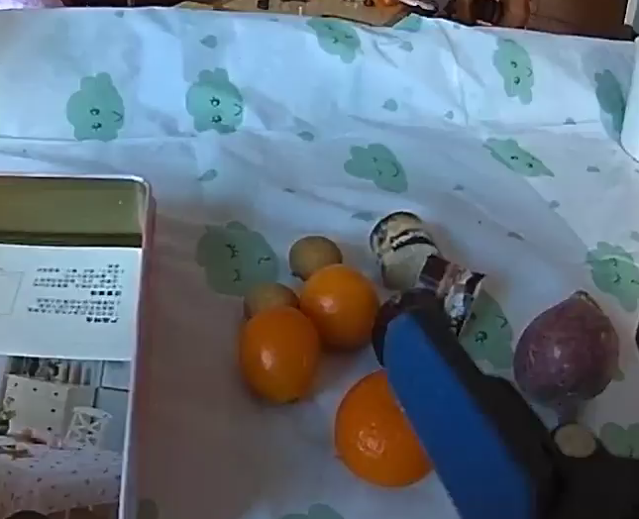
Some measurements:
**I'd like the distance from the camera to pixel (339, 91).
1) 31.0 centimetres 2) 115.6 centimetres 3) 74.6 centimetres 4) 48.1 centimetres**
4

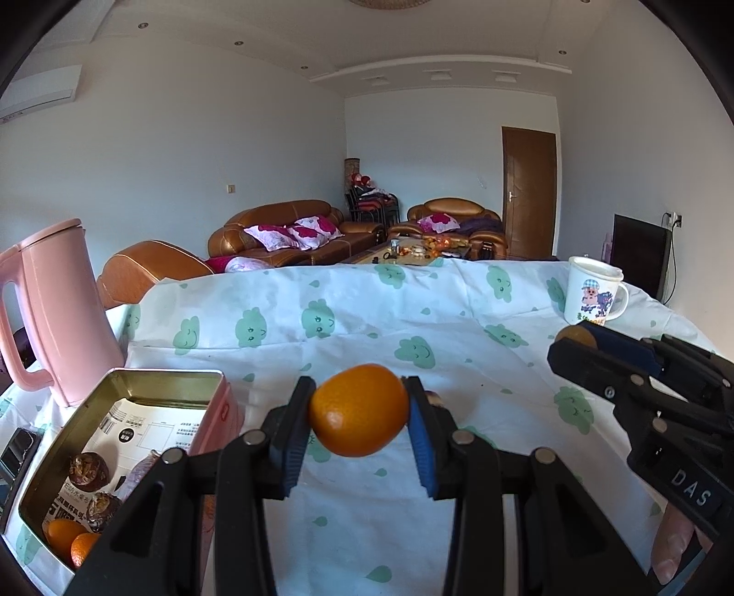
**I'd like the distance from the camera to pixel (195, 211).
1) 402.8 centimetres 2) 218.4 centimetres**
2

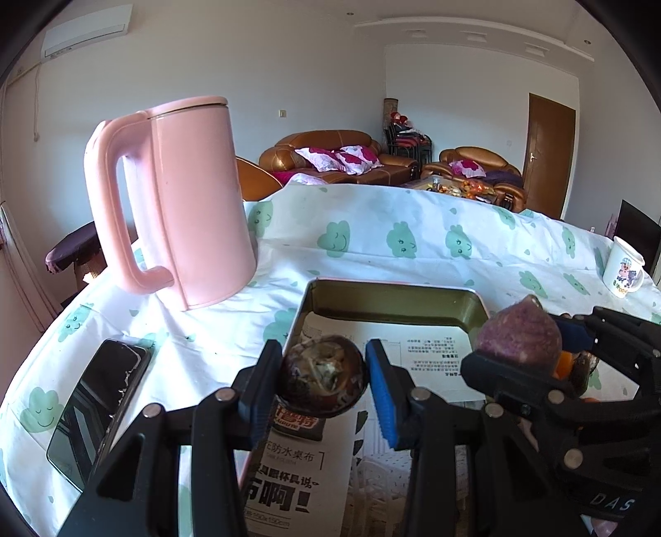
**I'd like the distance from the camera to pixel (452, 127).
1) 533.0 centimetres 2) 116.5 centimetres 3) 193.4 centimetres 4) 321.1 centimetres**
4

